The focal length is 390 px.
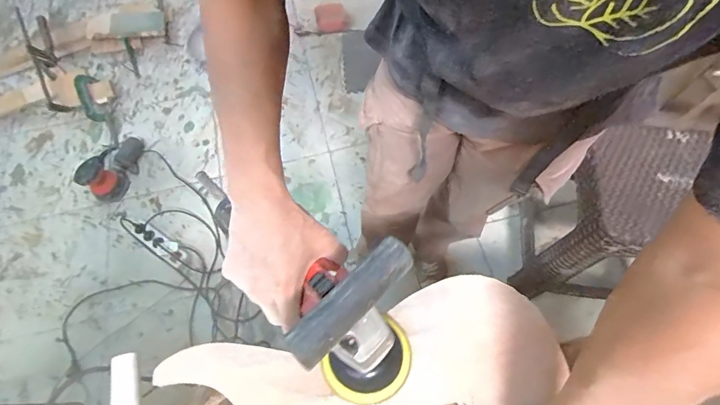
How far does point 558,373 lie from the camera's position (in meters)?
0.416

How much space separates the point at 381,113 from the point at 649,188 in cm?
58.9

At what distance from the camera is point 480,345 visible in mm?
439

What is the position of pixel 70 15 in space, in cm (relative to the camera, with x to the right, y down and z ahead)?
(-122.8, -79.3, 162.9)

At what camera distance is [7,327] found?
3.554 feet

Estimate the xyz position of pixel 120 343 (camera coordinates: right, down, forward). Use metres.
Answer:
(-0.673, 0.396, 1.097)

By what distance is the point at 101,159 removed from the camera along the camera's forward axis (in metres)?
1.234

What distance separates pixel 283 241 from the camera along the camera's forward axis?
37.0cm

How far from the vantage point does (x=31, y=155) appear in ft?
4.430

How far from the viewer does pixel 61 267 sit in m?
1.200

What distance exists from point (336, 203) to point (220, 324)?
49.9cm

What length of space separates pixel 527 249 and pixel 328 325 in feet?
3.045

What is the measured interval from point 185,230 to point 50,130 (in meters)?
0.689

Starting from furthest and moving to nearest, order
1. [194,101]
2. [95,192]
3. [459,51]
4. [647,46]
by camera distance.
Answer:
1. [194,101]
2. [95,192]
3. [459,51]
4. [647,46]

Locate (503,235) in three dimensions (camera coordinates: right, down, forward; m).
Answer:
(0.450, 0.102, 1.238)

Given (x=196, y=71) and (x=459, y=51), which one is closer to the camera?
(x=459, y=51)

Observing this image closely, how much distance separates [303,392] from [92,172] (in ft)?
3.748

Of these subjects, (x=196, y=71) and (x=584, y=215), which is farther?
(x=196, y=71)

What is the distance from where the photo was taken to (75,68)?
4.598 ft

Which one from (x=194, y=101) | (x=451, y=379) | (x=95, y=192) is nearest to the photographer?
(x=451, y=379)

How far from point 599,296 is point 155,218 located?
129.4 cm

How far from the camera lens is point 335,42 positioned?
151.4cm

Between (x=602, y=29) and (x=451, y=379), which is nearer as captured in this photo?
(x=602, y=29)
